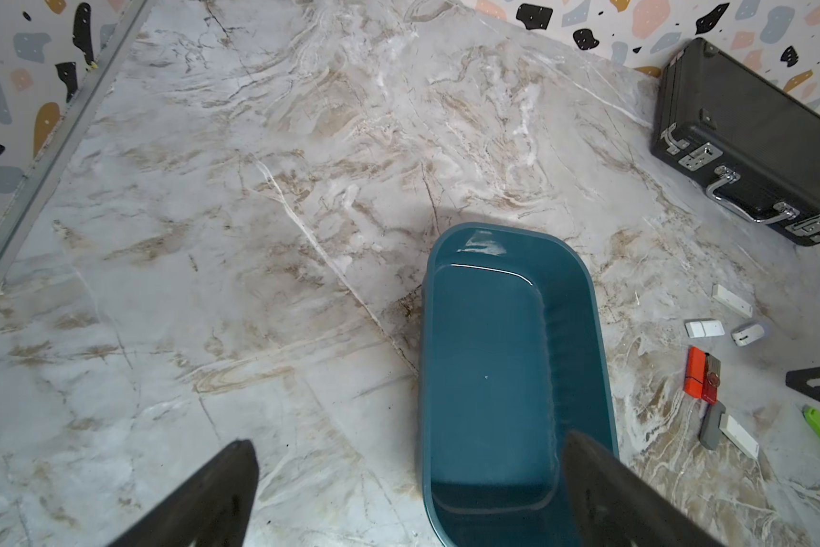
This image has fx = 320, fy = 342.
fingertip approach offset of the dark teal storage box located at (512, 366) = 18.5 centimetres
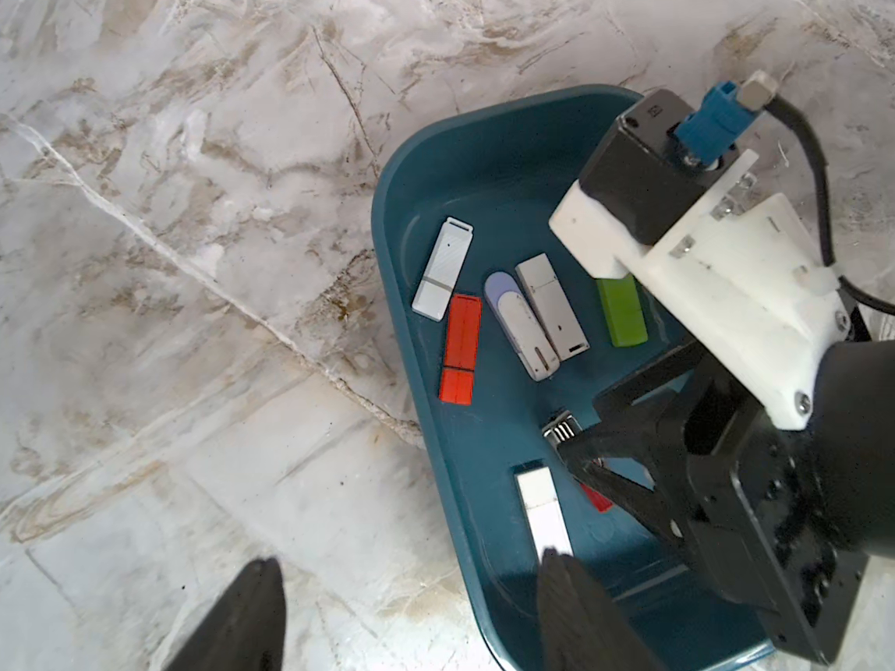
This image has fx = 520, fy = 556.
fingertip approach offset of the white flash drive located at (535, 272) = 20.2 centimetres
